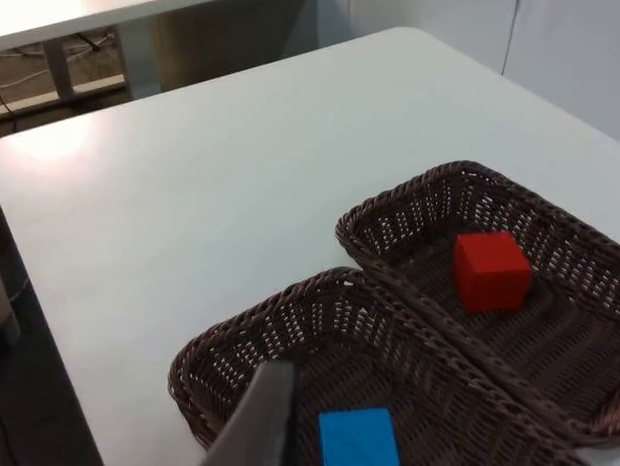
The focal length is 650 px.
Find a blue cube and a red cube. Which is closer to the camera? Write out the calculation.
Blue cube: at (359, 437), depth ≈ 43.7 cm
Red cube: at (490, 268), depth ≈ 54.9 cm
Comparison: 43.7 < 54.9
Answer: blue cube
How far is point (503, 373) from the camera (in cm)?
47.0
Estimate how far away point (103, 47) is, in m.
2.567
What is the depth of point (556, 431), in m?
0.442
